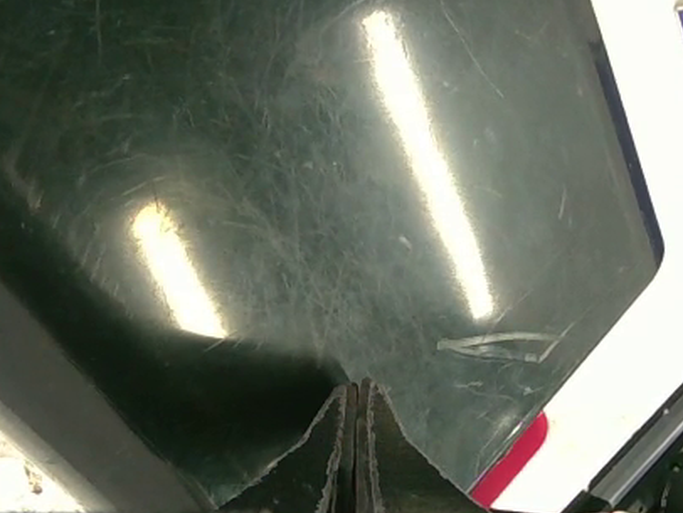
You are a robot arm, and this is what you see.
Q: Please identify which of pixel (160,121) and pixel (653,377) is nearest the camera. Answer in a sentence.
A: In this photo, of pixel (160,121) and pixel (653,377), the one closer to the camera is pixel (160,121).
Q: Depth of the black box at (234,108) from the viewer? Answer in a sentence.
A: The black box at (234,108) lies at roughly 0.134 m from the camera.
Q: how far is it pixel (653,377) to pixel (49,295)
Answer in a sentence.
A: In the real scene, pixel (653,377) and pixel (49,295) are separated by 0.549 m, point to point.
